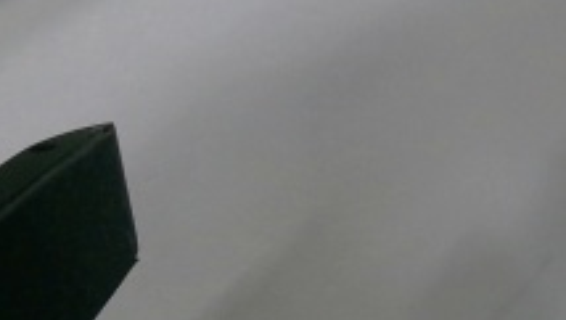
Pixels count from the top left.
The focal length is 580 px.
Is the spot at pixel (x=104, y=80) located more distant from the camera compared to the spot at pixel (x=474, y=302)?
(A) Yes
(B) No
A
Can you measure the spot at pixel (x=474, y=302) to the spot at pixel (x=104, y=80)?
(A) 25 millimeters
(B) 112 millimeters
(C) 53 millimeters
B
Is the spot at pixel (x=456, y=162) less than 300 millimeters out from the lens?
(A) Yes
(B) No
A
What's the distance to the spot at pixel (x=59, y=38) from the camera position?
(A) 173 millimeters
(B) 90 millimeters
A
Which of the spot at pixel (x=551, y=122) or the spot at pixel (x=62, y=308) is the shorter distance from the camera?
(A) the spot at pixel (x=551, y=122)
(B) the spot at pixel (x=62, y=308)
B
